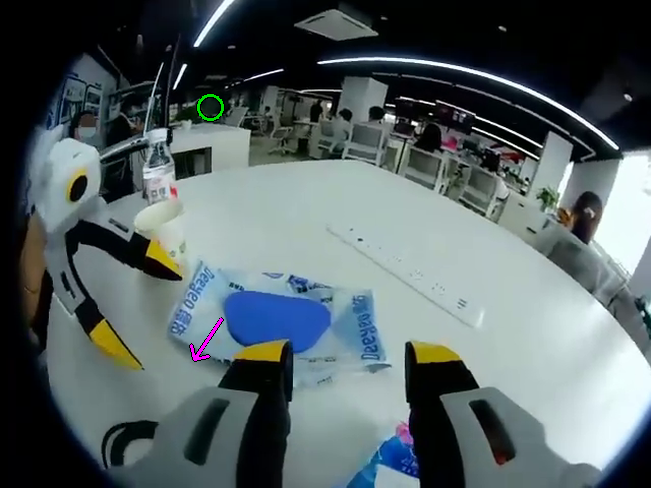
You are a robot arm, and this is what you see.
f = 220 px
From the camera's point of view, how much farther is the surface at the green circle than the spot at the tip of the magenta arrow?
3304 millimetres.
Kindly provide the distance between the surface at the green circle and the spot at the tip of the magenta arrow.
5515 millimetres.
